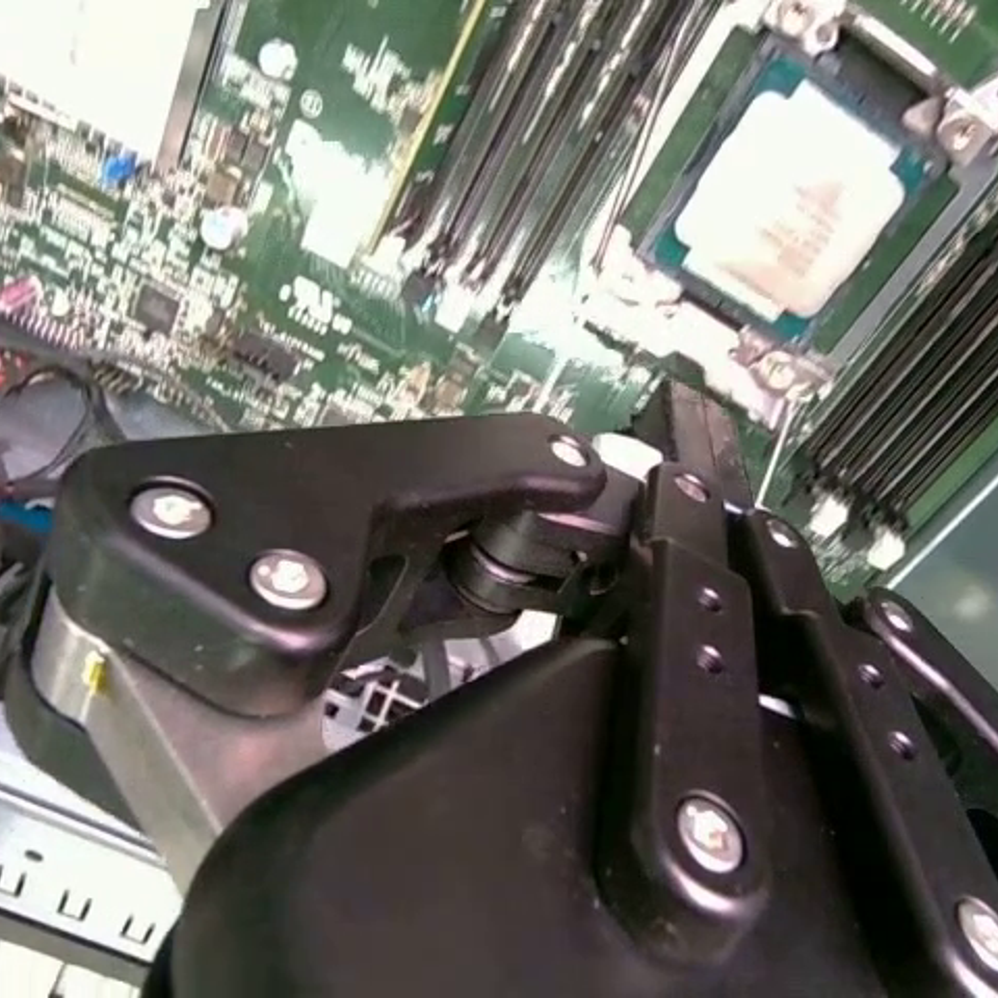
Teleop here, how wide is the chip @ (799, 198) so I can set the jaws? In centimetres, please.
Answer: About 4.3 cm across.
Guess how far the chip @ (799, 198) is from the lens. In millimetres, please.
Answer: 194 mm, roughly.
